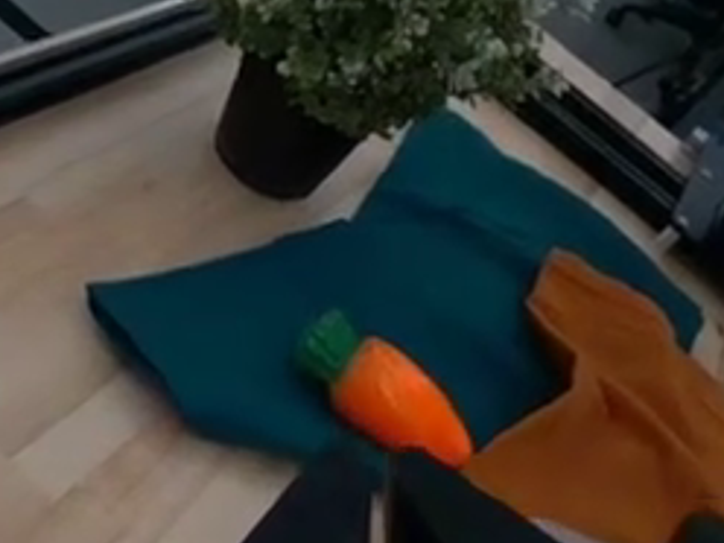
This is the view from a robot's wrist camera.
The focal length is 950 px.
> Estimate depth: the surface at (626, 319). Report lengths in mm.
574 mm
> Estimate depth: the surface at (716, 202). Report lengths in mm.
764 mm
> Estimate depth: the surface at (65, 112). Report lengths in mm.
483 mm
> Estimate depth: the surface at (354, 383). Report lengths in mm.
407 mm
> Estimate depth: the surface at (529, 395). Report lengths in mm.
503 mm
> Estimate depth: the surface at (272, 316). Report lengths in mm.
442 mm
